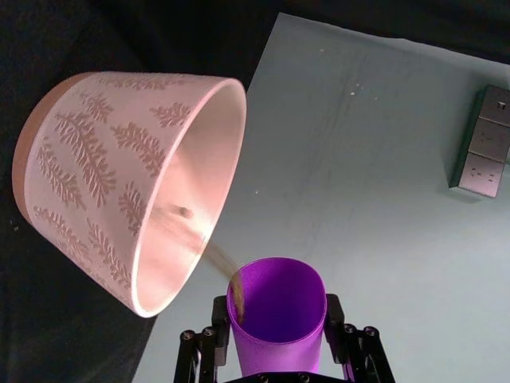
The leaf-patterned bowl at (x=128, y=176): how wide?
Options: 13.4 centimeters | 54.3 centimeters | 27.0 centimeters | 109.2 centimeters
13.4 centimeters
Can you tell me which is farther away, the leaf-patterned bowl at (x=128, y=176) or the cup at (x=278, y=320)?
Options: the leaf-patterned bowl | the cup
the cup
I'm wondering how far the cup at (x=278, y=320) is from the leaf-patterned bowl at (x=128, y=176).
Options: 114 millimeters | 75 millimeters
114 millimeters
